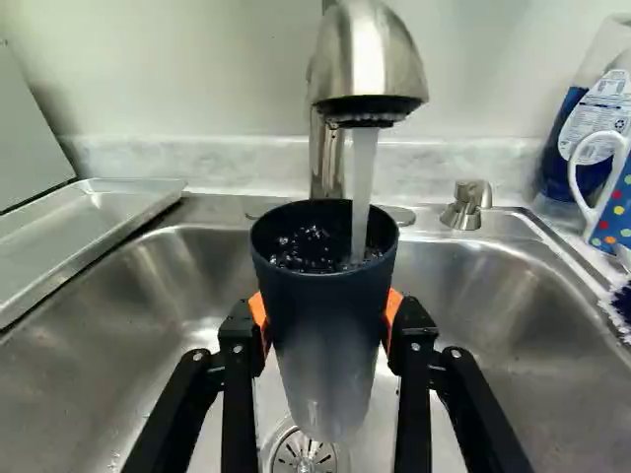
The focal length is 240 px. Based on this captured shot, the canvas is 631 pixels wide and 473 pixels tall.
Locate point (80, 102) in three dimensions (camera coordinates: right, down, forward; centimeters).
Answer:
(-44.7, -26.2, 41.7)

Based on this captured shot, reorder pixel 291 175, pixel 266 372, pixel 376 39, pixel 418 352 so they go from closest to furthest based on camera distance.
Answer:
1. pixel 376 39
2. pixel 418 352
3. pixel 266 372
4. pixel 291 175

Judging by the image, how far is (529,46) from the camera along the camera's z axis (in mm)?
301

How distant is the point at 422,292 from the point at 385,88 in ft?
1.05

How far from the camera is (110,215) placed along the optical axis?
38.2 cm

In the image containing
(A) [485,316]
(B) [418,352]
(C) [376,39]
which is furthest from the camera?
(A) [485,316]

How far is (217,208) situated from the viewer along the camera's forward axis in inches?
15.59

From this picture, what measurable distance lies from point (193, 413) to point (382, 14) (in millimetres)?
187

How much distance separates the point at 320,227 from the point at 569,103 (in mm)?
389

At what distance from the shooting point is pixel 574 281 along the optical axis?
249 mm

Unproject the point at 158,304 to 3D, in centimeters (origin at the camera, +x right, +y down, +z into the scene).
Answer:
(-25.7, 9.3, 36.4)

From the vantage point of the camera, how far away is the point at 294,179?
1.382ft

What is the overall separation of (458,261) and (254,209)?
0.31m

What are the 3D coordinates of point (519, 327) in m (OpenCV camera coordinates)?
(0.246, 0.104, 0.293)

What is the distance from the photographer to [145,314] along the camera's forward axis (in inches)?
13.56

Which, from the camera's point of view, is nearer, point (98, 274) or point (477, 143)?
point (98, 274)

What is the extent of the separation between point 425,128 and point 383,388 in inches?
16.13

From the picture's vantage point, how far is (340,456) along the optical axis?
0.29 m

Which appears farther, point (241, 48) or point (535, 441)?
point (241, 48)

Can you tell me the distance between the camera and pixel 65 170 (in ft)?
1.36

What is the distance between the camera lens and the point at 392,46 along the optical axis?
0.09 m

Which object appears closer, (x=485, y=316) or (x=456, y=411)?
(x=456, y=411)

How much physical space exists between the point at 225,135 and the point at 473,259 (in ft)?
1.46
